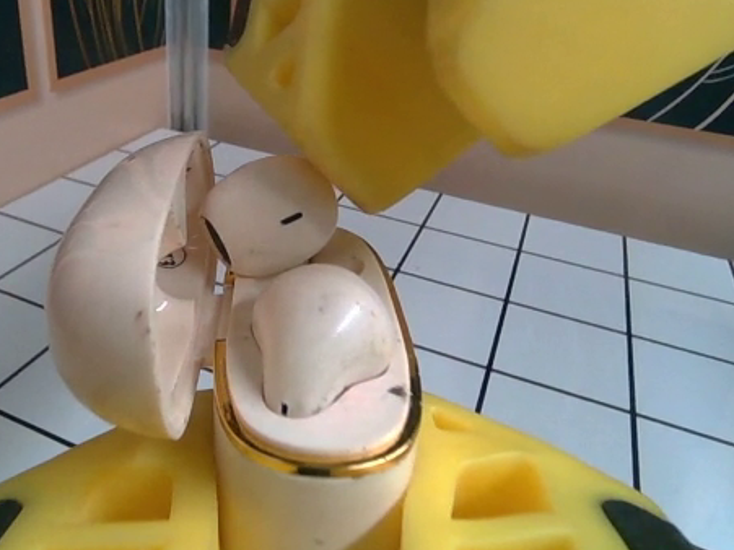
Operator: If the lid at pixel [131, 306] were pushed directly toward the centre of the photo, which way would it move in the image, left or right?
Robot: Right
Operator: Where would you grab the lid, its right or left side, to pull it out toward the nearest side edge of the image?
Robot: Left
